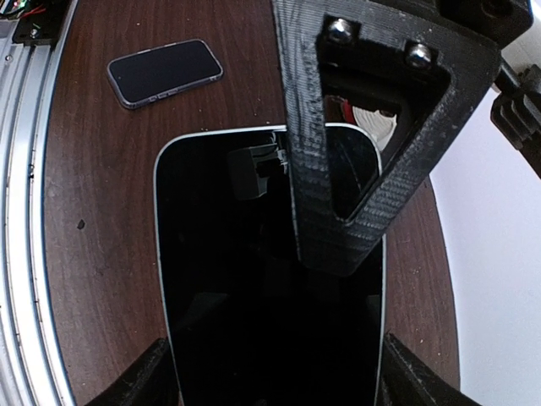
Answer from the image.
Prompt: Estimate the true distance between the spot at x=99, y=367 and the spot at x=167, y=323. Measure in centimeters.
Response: 22.9 cm.

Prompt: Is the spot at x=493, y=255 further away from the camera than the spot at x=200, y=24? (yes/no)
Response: Yes.

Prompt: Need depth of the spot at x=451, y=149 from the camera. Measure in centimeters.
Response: 56.9 cm.

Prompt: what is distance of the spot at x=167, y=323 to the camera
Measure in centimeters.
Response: 8.1 cm.

